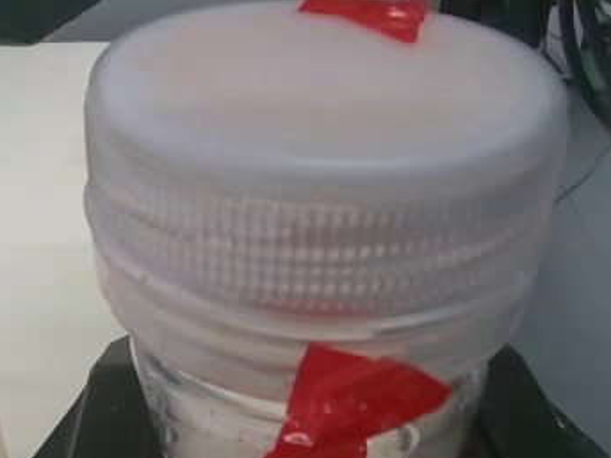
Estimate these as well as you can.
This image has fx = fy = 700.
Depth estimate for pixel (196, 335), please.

5 centimeters

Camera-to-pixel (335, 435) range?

6 centimeters

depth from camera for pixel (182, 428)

6 centimeters

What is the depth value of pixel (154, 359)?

6 centimeters

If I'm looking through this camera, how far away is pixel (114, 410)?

6 centimeters

